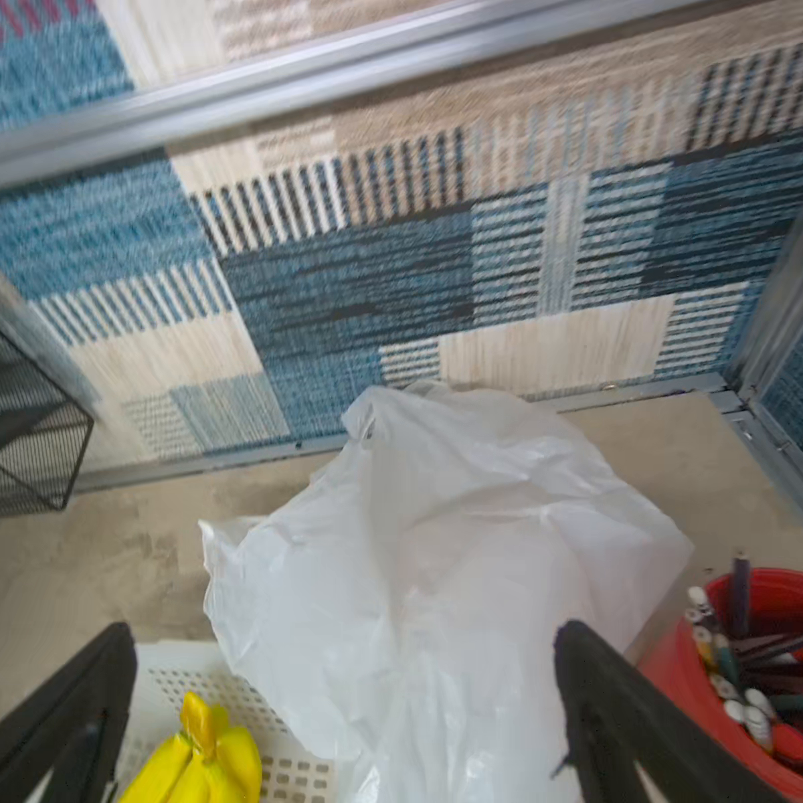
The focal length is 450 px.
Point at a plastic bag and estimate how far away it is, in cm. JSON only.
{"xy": [391, 600], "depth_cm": 28.6}
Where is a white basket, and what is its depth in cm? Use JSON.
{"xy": [177, 667], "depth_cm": 36.1}
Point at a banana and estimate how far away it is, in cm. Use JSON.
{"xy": [173, 754], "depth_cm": 33.5}
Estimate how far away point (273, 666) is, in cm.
28.5
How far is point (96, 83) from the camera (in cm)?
34.4
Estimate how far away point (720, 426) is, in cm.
49.9
